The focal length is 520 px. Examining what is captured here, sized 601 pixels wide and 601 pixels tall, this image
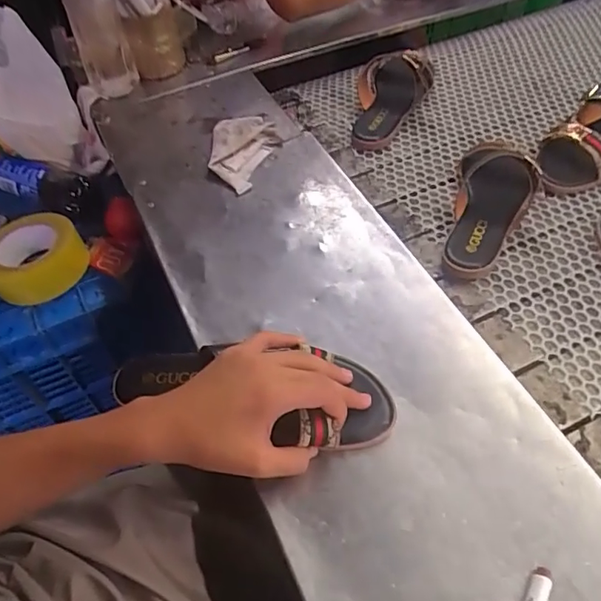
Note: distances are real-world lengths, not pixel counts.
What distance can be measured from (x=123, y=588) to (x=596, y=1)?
1192mm

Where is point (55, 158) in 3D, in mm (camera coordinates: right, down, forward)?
(-361, -210, 764)

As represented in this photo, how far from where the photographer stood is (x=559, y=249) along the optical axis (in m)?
0.59

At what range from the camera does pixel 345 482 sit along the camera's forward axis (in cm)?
41.8

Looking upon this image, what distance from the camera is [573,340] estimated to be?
0.52 m

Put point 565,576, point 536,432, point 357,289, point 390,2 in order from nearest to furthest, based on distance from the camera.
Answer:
1. point 565,576
2. point 536,432
3. point 357,289
4. point 390,2

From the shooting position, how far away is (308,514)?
15.84 inches

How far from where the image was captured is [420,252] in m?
0.60

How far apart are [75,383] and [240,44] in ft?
1.95

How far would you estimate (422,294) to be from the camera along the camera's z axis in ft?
1.71

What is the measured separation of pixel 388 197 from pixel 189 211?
252mm

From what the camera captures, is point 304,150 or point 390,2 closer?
point 304,150

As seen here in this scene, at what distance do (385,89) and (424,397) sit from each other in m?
0.54

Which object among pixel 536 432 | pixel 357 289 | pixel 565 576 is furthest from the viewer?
pixel 357 289

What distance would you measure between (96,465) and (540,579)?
0.33 meters

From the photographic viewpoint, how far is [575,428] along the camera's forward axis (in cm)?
46.4

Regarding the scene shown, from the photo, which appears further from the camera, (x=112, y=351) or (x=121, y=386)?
(x=112, y=351)

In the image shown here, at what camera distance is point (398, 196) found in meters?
0.67

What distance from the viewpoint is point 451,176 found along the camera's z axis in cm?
67.1

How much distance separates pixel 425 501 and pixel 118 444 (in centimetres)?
23.9

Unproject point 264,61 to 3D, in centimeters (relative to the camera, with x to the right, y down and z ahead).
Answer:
(-5.5, -36.6, 79.3)

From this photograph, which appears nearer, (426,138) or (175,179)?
(175,179)

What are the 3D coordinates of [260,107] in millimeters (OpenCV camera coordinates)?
(-57, -273, 732)
